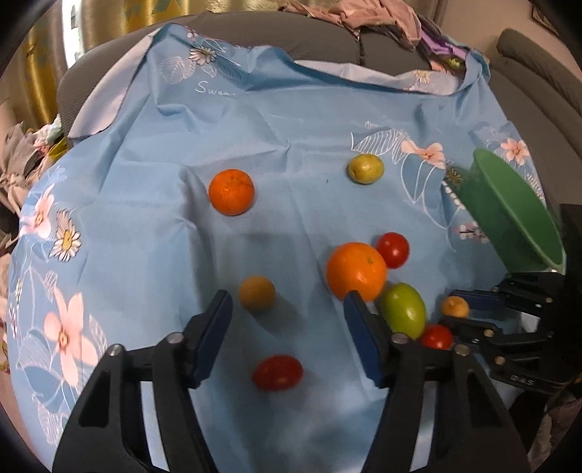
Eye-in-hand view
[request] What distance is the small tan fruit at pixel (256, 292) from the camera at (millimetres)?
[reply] 147 millimetres
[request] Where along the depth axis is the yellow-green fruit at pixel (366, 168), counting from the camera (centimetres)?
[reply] 22.8 centimetres
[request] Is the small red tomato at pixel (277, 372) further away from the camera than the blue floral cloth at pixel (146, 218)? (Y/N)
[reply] N
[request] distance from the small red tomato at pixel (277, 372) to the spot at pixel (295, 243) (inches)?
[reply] 4.3 inches
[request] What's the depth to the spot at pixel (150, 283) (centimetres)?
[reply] 14.8 centimetres
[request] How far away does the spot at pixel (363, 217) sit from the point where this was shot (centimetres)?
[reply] 22.0 centimetres
